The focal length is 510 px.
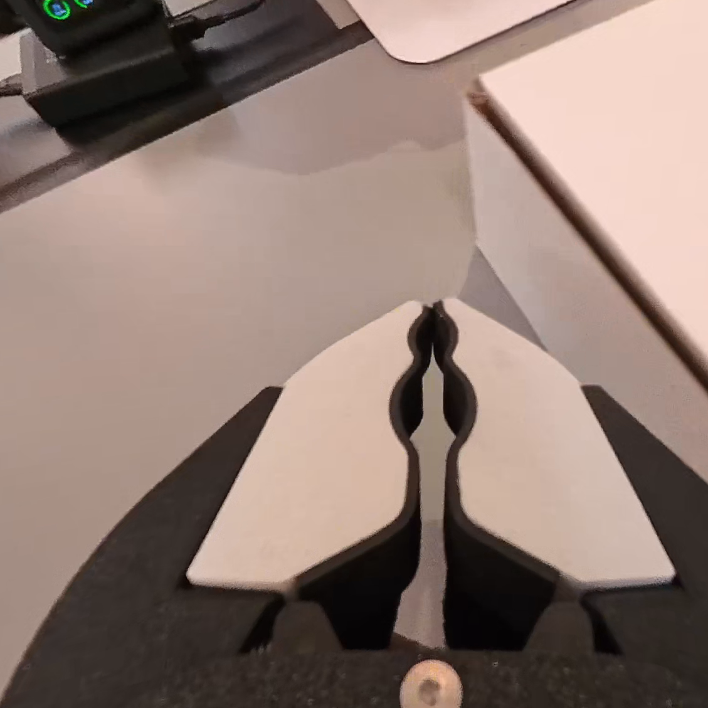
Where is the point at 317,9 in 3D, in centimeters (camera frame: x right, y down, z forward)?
(-2.2, -25.6, 38.1)

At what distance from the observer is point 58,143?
0.378 m

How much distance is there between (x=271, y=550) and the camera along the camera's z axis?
70 millimetres

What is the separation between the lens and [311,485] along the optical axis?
7.8 cm

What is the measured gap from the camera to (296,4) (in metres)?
0.388

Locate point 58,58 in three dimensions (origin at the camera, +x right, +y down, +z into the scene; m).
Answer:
(-0.187, -0.196, 0.369)

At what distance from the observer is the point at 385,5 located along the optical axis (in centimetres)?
36.1

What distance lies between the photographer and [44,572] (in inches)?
10.17

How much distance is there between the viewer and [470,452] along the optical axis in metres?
0.079

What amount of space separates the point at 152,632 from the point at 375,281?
0.228 m

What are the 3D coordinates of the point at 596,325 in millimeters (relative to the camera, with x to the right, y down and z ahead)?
(89, -10, 170)

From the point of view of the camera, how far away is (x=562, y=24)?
0.321 metres

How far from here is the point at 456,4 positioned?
346 mm
